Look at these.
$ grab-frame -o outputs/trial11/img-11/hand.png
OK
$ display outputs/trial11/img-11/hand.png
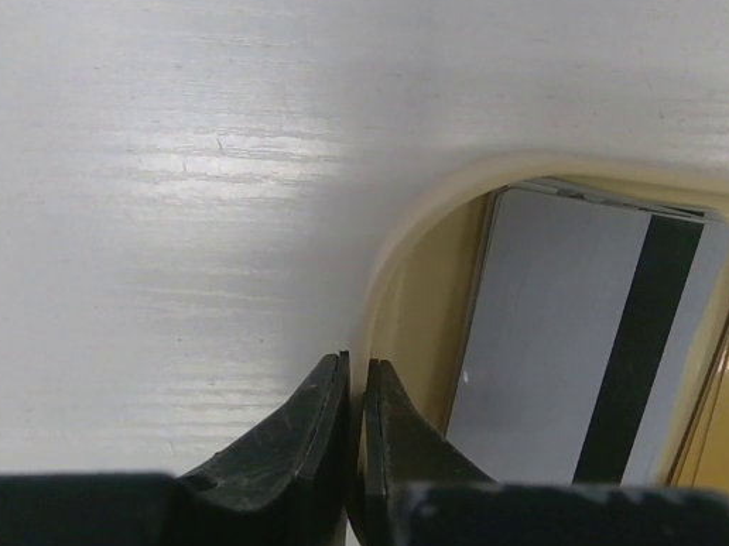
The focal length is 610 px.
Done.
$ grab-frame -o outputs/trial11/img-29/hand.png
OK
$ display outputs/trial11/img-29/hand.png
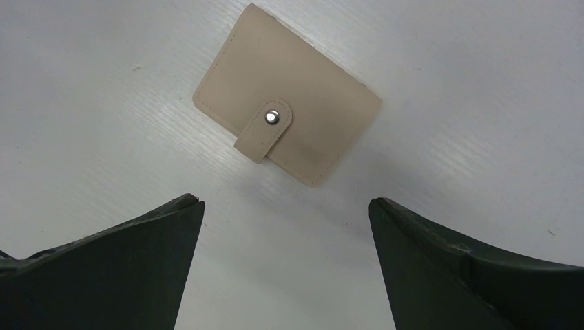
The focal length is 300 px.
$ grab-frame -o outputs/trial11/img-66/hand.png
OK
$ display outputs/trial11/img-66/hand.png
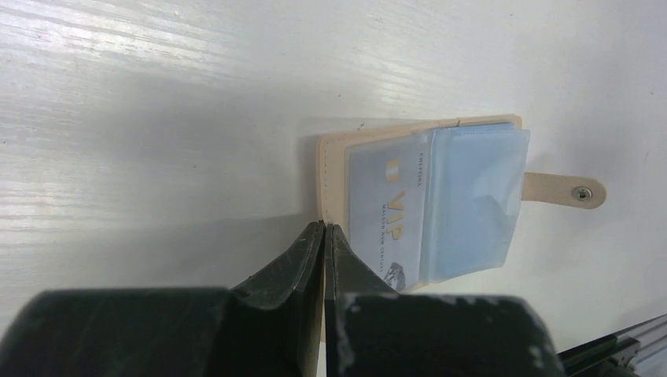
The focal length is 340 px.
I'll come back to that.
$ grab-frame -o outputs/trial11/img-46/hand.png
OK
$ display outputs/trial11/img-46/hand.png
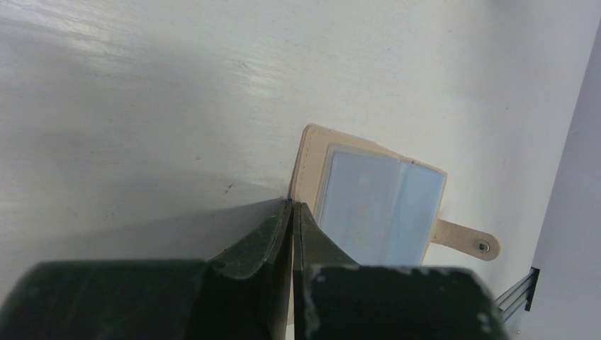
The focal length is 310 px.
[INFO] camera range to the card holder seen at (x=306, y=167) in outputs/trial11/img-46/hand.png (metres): 0.154
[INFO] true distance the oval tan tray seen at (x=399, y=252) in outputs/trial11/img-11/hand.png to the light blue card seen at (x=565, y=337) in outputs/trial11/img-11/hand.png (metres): 0.046
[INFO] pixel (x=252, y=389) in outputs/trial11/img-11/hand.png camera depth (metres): 0.165
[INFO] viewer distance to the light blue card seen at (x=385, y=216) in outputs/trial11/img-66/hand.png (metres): 0.176
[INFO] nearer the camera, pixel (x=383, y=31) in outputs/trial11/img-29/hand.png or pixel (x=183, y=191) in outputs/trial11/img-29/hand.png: pixel (x=383, y=31) in outputs/trial11/img-29/hand.png
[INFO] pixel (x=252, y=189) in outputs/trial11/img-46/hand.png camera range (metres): 0.139
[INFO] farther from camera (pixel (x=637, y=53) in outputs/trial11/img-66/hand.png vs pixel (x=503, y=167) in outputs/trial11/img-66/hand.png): pixel (x=637, y=53) in outputs/trial11/img-66/hand.png
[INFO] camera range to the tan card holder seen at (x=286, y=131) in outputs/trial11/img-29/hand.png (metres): 0.212
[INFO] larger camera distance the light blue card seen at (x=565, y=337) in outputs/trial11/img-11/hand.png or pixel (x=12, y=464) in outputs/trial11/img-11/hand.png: pixel (x=12, y=464) in outputs/trial11/img-11/hand.png
